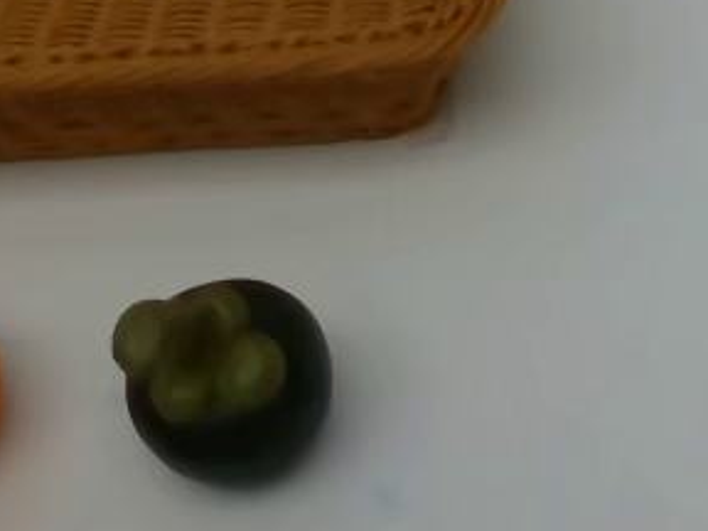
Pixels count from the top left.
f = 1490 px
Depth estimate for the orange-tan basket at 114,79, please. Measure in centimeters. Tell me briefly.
Roughly 50.3cm from the viewpoint.

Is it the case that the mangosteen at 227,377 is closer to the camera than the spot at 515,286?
Yes.

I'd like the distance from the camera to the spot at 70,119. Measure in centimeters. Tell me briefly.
54.5cm, roughly.

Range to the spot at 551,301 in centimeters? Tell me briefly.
Maybe 48.9cm.

